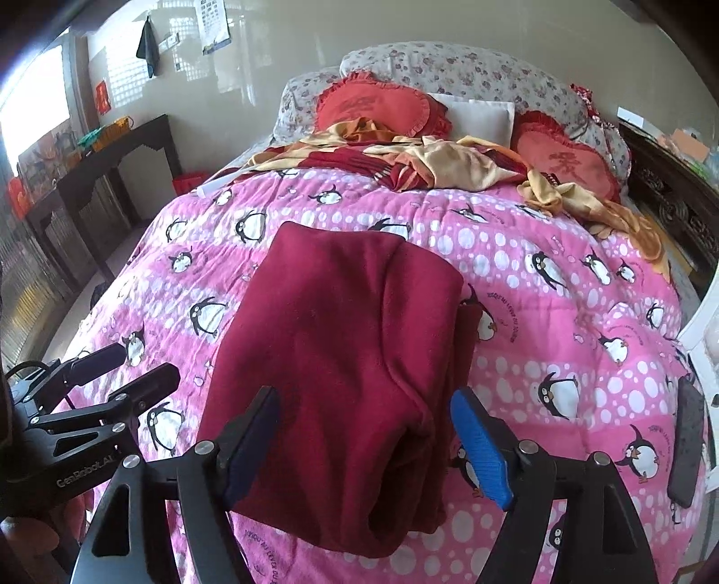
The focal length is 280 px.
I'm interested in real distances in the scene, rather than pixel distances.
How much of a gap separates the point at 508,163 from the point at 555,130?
0.555m

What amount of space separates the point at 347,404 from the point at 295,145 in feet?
1.854

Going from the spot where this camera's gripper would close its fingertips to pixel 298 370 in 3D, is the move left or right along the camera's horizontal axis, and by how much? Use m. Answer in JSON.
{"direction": "left", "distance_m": 0.041}

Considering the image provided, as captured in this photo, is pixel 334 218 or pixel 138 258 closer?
pixel 334 218

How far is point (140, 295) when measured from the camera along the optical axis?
28.8 cm

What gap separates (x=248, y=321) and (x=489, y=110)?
0.854 metres

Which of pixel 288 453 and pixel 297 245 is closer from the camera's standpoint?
pixel 288 453

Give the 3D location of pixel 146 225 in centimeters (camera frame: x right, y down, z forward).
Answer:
(-170.0, -73.4, 162.6)

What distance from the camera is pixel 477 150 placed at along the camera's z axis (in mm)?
413

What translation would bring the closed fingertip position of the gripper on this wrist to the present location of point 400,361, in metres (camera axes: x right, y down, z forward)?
(0.024, -0.008, 0.048)

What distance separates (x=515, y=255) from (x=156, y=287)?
441 mm

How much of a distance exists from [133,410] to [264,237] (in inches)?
11.22

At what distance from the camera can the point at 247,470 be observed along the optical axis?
0.244 feet

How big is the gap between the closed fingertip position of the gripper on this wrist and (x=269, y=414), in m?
0.047

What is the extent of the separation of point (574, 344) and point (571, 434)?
88 millimetres

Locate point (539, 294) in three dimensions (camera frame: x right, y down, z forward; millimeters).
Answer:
(185, -24, 246)

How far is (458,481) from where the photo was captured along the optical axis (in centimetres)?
17.2

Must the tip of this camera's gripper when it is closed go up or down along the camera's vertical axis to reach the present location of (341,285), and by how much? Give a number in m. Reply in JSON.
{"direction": "up", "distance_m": 0.061}

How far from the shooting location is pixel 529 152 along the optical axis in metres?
0.605

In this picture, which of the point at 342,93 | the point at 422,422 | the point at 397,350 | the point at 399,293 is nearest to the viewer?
the point at 422,422

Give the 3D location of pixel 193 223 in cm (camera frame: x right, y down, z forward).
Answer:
(-27.4, -15.4, 37.5)

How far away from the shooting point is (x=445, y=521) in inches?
6.04

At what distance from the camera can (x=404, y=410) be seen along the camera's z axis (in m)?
0.146

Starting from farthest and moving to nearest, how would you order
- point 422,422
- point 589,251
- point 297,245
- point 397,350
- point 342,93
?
point 342,93, point 589,251, point 297,245, point 397,350, point 422,422

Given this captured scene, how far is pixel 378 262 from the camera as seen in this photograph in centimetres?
21.6

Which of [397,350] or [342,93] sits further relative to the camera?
[342,93]

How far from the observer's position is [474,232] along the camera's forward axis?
0.903 feet
